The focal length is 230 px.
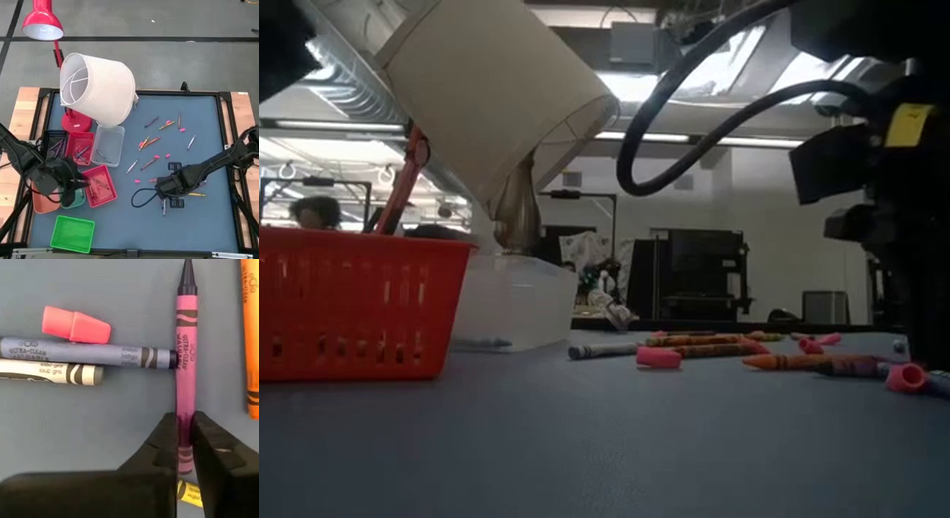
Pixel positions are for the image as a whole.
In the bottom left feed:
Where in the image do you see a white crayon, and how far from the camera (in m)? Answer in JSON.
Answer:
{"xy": [11, 367], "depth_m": 0.100}

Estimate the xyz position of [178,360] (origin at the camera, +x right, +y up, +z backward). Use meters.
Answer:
(0.021, 0.012, -0.097)

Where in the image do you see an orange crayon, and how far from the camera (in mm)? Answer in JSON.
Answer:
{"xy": [257, 331], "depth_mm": 89}

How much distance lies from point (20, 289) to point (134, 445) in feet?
0.27

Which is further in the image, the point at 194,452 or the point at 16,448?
the point at 16,448

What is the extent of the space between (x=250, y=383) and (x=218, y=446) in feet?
0.14

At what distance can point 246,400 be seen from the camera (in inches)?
4.04

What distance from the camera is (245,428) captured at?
0.348 feet

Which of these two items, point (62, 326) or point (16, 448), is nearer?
point (62, 326)

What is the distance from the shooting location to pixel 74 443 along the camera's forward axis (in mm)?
112

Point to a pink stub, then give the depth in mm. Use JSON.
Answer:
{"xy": [76, 325], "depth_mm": 94}

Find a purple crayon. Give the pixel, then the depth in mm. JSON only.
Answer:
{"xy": [186, 345], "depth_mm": 94}

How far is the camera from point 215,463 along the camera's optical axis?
68 millimetres

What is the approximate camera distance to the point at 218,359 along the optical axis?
0.325 ft

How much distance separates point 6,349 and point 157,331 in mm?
62

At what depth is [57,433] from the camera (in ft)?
0.37

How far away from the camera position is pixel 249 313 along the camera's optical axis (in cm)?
8.8

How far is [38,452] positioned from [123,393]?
0.159 ft

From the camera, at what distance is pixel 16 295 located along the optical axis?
0.322 ft

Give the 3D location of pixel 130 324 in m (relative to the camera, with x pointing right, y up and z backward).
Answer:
(0.001, 0.026, -0.098)

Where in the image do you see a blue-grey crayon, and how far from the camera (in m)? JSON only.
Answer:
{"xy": [69, 350], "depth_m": 0.098}
